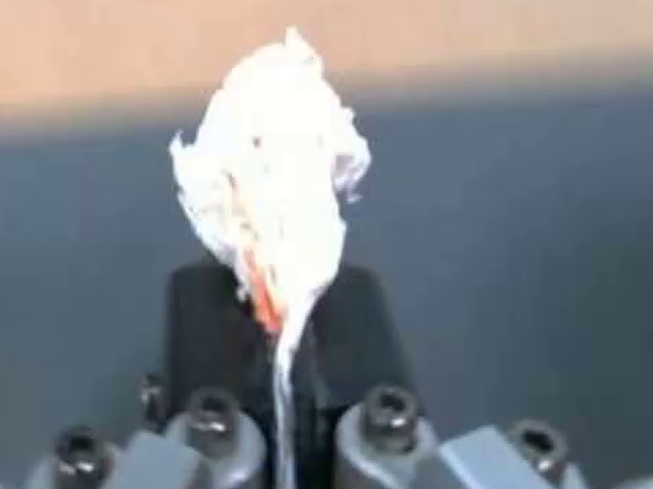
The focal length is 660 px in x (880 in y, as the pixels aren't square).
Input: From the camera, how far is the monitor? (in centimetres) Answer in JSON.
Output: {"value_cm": null}
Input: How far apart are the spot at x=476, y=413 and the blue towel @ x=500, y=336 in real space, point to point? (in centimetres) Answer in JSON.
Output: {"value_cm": null}
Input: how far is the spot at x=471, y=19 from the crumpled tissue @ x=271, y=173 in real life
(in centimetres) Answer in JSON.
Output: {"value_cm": 26.6}
